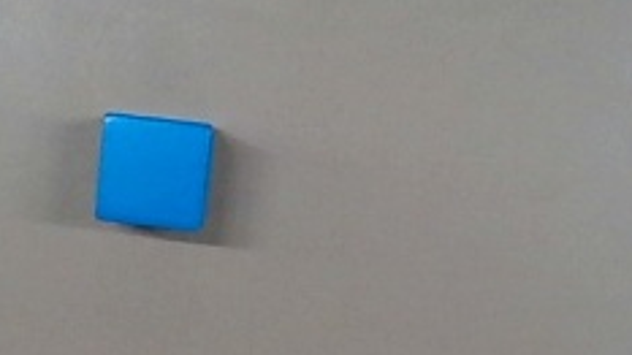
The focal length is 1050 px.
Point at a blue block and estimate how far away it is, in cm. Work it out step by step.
Position in the image: (155, 166)
Opposite edges: (149, 228), (160, 118)
Span in the image = √((160 - 149)² + (228 - 118)²) = 111 px
Physical span ≈ 5.1 cm
Depth = focal length · physical span / span in the image = 1050 · 5.1 / 111 = 48.2 cm
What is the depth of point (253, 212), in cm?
53.4
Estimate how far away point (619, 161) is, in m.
0.53
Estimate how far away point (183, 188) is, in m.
0.48
